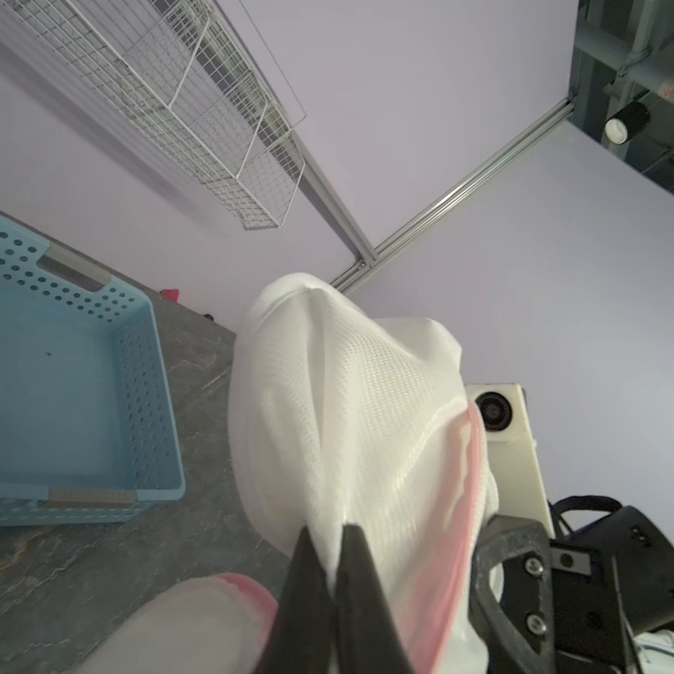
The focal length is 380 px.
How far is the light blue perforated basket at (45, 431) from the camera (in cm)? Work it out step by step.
Actual size ≈ 29.5 cm
Edge pixels: (33, 232), (43, 523)
Size in the image = √((43 − 33)² + (523 − 232)²) = 291 px
Depth = focal length × actual size / size in the image = 380 × 29.5 / 291 = 38.5 cm
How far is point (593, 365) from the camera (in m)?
0.718
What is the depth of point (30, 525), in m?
0.348
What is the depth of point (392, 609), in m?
0.094
